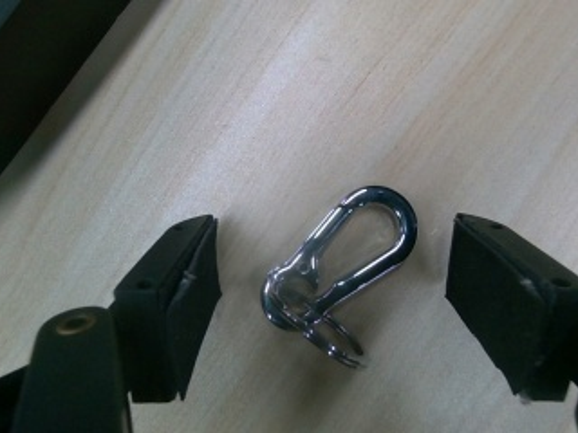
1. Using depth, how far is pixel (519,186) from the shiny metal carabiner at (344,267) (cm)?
6 cm or so.
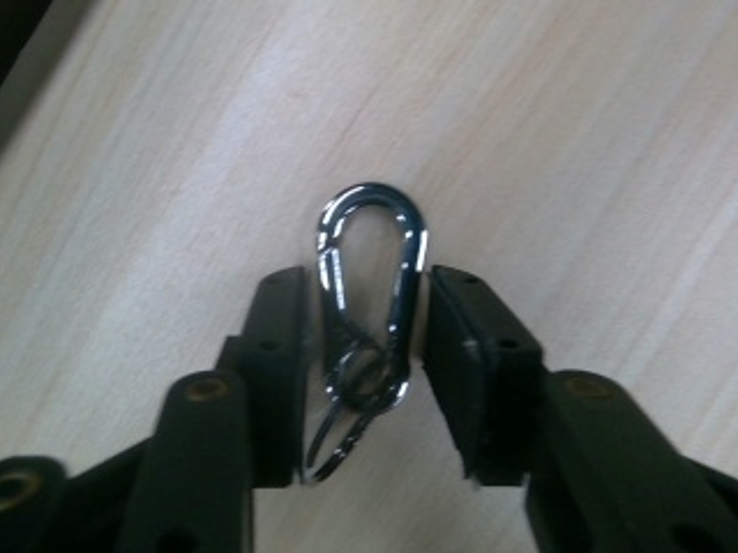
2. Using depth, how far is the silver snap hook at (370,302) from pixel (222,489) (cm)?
5 cm or so.
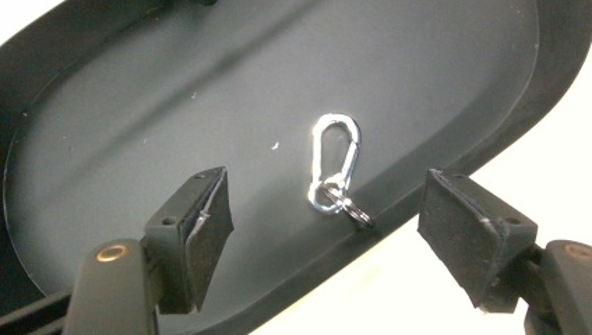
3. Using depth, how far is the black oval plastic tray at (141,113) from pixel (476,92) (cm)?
17 cm or so.
